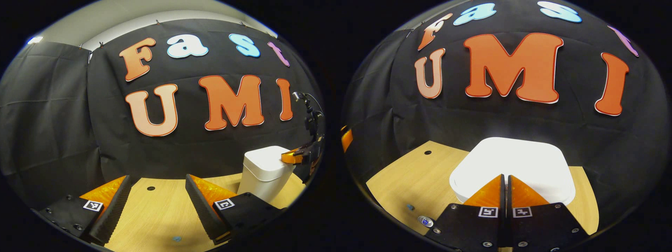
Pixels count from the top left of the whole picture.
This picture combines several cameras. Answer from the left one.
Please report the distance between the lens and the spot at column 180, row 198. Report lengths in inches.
19.5

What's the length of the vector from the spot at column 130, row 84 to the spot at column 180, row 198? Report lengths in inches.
34.7

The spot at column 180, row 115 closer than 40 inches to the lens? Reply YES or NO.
YES.

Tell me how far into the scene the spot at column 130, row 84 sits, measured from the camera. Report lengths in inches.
27.7

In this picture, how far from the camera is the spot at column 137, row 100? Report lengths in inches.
27.7

